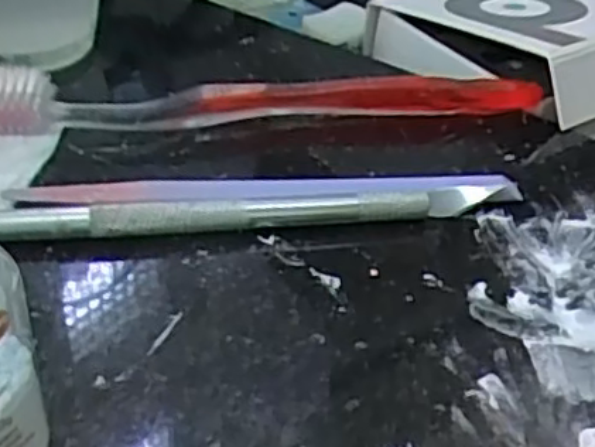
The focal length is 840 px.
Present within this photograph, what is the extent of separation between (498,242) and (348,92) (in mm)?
71

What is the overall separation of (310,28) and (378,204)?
139 millimetres

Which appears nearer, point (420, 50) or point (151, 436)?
point (151, 436)

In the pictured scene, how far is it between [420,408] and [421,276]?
41mm

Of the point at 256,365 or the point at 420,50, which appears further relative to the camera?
the point at 420,50

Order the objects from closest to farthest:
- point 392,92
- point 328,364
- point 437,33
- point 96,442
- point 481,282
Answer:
point 96,442 < point 328,364 < point 481,282 < point 392,92 < point 437,33

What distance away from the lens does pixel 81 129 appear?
244mm

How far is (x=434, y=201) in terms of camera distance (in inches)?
8.86

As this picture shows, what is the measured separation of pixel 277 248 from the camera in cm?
21.4

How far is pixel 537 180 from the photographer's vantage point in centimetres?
24.5

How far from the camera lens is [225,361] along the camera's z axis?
0.598 ft

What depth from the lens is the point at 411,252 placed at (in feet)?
0.713

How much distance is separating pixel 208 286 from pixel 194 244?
17mm

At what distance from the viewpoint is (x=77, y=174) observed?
23.5 cm

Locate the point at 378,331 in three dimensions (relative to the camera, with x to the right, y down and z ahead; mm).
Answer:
(18, 25, 192)

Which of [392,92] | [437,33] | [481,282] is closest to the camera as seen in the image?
[481,282]

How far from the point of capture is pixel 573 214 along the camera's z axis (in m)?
0.233

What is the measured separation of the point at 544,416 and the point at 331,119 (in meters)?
0.121

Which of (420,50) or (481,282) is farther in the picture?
(420,50)

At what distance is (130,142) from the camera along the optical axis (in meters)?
0.248

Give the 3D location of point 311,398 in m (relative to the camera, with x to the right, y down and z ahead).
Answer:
(0.003, 0.037, 0.175)

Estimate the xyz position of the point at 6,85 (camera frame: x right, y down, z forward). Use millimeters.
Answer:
(-84, -40, 241)

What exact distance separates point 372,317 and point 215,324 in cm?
3.7
